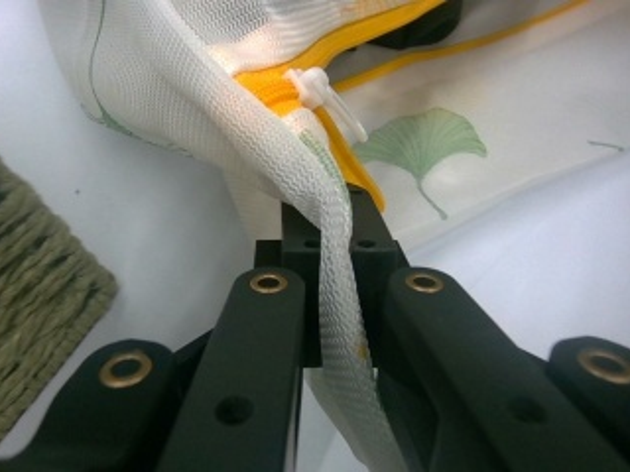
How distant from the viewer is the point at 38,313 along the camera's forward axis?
4.50 inches

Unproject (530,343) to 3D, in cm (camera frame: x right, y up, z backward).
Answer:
(7.2, -3.6, -14.6)

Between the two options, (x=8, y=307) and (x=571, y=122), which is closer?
(x=8, y=307)

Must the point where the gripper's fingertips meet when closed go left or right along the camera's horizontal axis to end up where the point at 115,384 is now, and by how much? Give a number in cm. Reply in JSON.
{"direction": "left", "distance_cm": 2.6}

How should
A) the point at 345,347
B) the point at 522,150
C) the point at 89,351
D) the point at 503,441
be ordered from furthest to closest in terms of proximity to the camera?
the point at 522,150 > the point at 89,351 > the point at 345,347 > the point at 503,441

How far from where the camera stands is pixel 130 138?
0.18m

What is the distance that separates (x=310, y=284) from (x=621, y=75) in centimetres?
21.1

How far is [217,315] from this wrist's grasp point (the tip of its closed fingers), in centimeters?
5.8

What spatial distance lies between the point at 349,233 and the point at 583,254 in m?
0.12

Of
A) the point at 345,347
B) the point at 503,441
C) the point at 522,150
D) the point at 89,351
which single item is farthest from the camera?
the point at 522,150

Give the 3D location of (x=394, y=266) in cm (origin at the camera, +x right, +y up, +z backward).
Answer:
(1.5, -0.6, -8.2)

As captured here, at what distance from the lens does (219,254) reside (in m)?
0.15

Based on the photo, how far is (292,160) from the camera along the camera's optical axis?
0.09 meters

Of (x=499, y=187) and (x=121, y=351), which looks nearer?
(x=121, y=351)

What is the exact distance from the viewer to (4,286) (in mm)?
100

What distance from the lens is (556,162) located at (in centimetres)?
18.2

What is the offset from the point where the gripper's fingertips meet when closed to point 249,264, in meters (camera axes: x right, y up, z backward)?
(-0.023, -0.015, -0.045)

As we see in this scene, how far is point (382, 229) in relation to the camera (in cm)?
9.0

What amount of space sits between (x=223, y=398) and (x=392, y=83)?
18.0 centimetres

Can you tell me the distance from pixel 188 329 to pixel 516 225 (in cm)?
12.7

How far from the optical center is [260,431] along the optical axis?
0.156 ft

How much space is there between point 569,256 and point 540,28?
128 mm

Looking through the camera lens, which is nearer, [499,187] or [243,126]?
[243,126]

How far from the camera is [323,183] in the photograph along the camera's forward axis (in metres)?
0.09

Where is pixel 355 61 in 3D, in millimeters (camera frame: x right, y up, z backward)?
(19, 82, -201)

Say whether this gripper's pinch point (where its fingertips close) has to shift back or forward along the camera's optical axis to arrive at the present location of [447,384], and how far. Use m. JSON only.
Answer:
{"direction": "back", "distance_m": 0.053}

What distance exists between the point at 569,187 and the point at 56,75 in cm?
23.2
